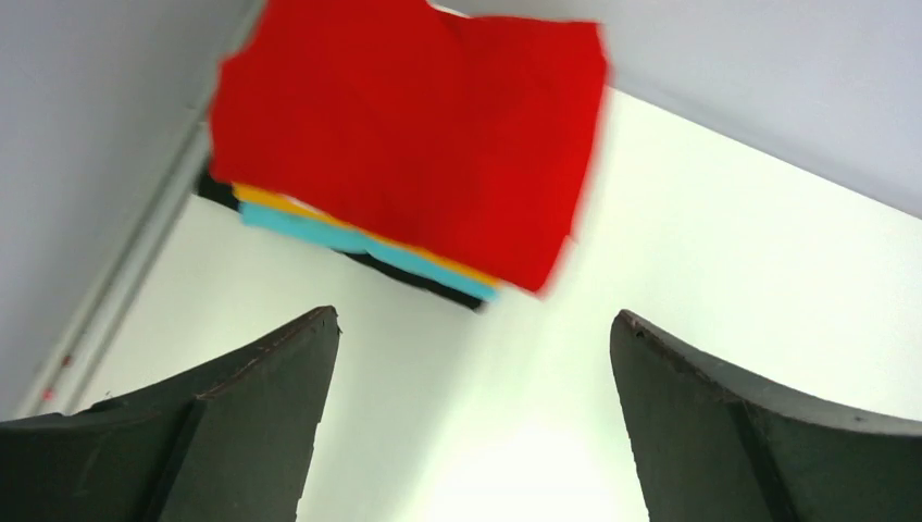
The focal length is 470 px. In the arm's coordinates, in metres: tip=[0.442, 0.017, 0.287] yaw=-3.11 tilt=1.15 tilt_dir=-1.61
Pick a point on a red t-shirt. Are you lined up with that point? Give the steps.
Red t-shirt: at (412, 119)
Spot straight below the gripper: (413, 366)
Gap right in the image ≈ -0.016 m
Gap up in the image ≈ 0.169 m
Image right, in the arm's axes = (cos(yaw), sin(yaw)) = (cos(-3.11), sin(-3.11)) = (-1.000, -0.032)
Image up, in the arm's axes = (-sin(yaw), cos(yaw)) = (0.032, -1.000)
Move = gap right × image right + gap up × image up = -0.016 × (-1.000, -0.032) + 0.169 × (0.032, -1.000) = (0.021, -0.168) m
New position = tip + move = (0.442, 0.017) + (0.021, -0.168) = (0.463, -0.151) m
Distance to move = √(0.021² + (-0.168)²) = 0.169 m
Lined up (within 0.02 m)? 0.169 ≥ 0.02, so no
